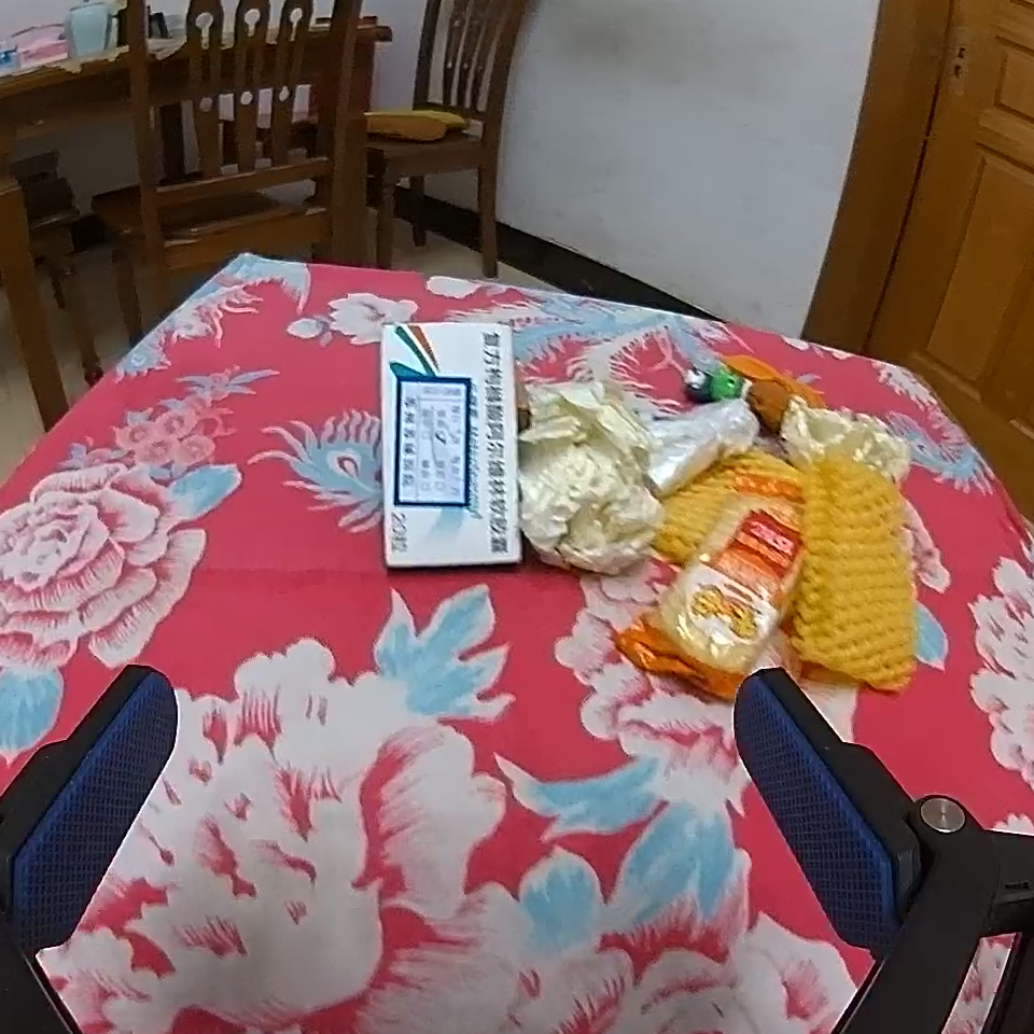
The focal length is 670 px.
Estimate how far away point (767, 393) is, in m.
0.34
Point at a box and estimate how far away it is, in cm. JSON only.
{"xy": [449, 387], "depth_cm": 24.5}
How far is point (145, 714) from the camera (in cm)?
9.4
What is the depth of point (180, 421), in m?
0.32
